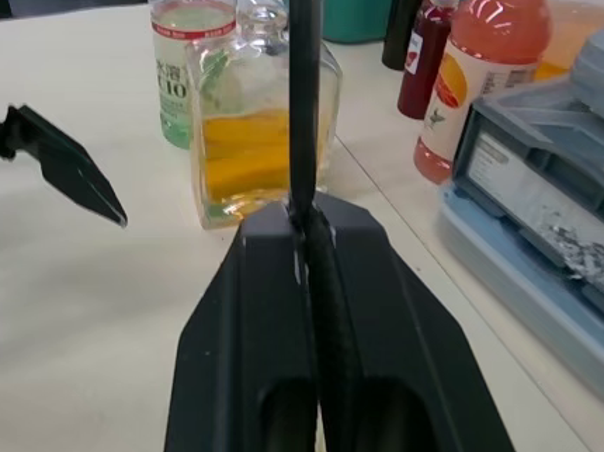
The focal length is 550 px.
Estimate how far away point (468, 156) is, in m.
0.357
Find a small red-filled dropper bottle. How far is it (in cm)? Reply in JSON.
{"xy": [433, 20], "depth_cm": 44.3}
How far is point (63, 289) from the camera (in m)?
0.332
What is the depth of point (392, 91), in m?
0.529
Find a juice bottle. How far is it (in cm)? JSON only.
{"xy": [499, 41], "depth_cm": 34.9}
